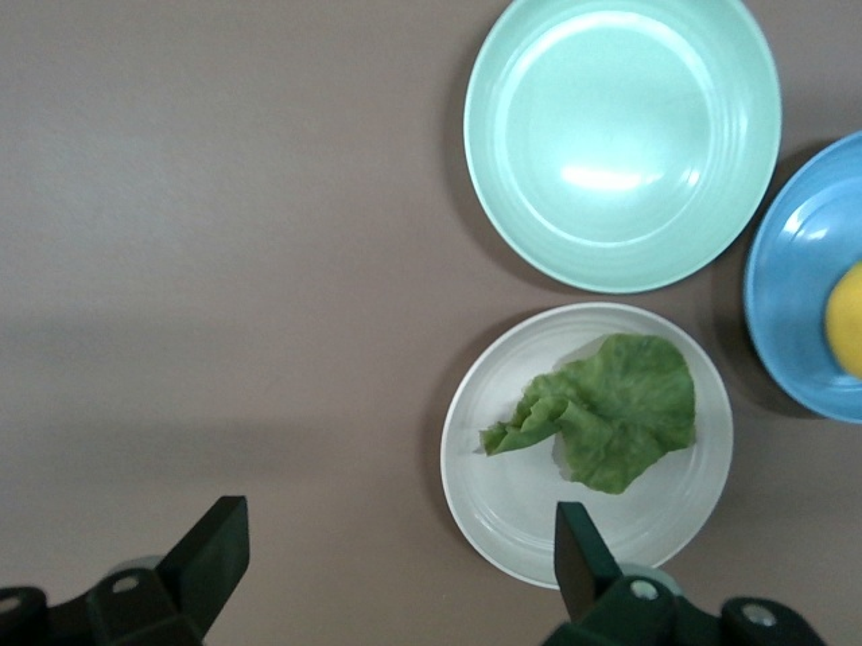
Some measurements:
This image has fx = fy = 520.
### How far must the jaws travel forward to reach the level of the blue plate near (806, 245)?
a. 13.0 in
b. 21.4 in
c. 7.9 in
c

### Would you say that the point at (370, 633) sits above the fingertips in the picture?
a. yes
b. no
b

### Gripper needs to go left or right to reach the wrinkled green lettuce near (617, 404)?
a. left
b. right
b

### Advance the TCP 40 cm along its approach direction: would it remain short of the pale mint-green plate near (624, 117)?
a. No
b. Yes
a

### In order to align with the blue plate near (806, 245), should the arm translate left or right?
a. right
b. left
a

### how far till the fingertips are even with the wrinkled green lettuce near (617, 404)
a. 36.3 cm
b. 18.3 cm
b

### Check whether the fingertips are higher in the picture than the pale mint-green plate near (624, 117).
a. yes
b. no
b

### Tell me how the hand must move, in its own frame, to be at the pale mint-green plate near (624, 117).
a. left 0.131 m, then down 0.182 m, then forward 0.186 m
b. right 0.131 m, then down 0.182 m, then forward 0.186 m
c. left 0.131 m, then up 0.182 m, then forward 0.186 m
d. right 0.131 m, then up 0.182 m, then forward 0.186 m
d

